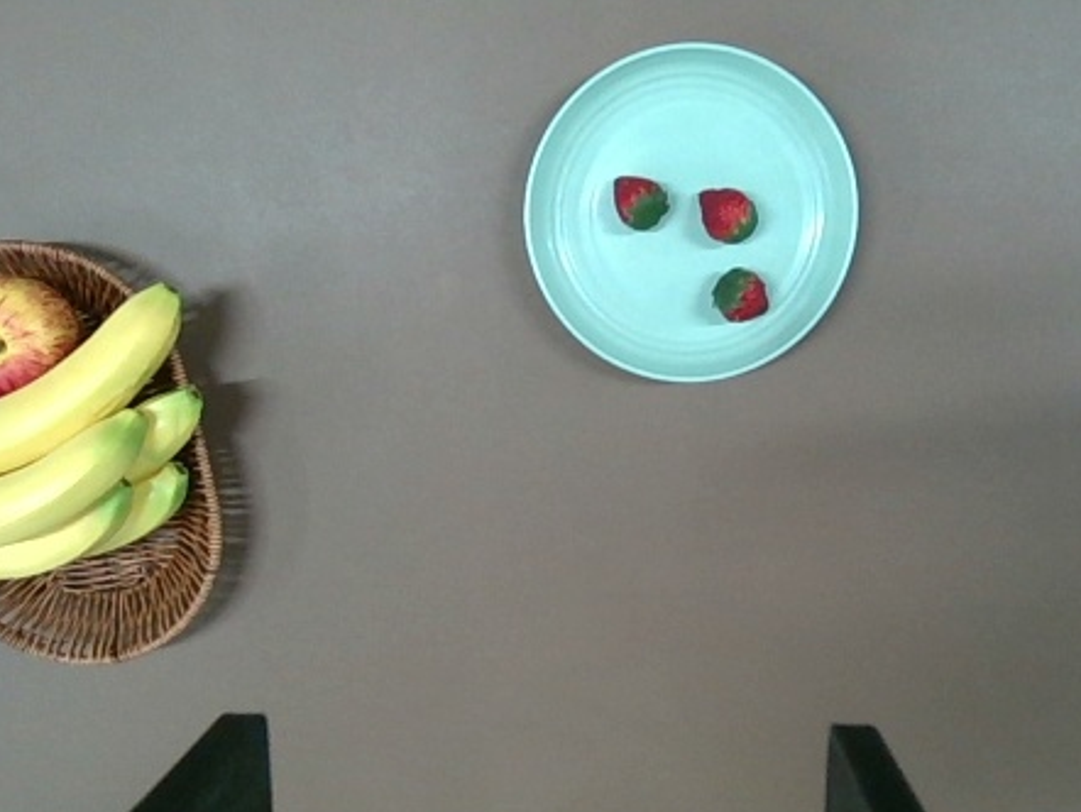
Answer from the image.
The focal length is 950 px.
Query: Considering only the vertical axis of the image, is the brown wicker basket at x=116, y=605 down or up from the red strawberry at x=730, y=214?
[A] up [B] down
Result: B
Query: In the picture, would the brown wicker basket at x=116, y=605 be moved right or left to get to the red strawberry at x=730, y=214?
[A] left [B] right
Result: B
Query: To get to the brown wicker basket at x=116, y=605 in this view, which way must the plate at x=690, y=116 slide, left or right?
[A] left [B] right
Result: A
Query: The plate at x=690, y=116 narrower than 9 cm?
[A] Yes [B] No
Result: B
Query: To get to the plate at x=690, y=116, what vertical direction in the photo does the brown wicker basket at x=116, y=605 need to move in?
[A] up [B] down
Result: A
